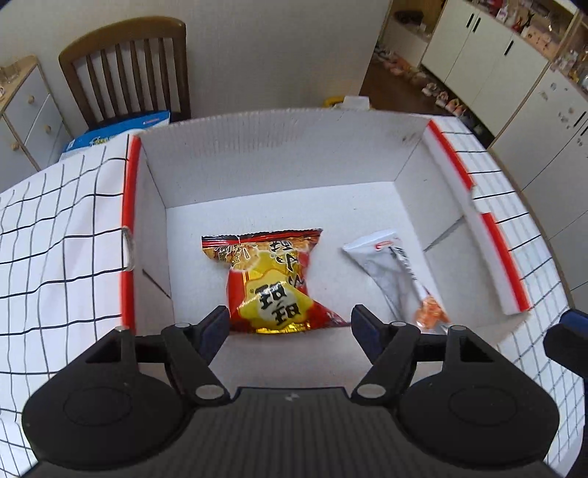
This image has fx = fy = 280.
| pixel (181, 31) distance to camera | 21 in. |
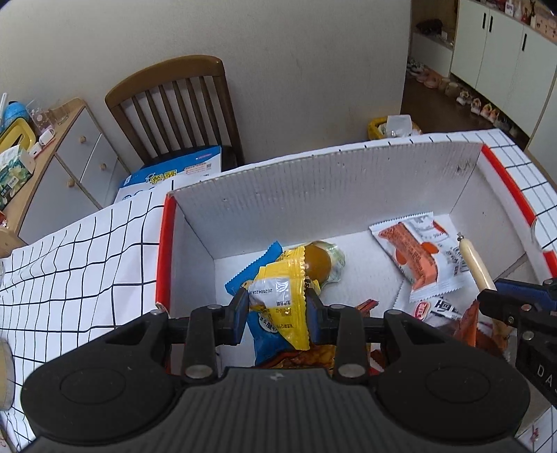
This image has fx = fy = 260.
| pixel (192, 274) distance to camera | 7 in. |
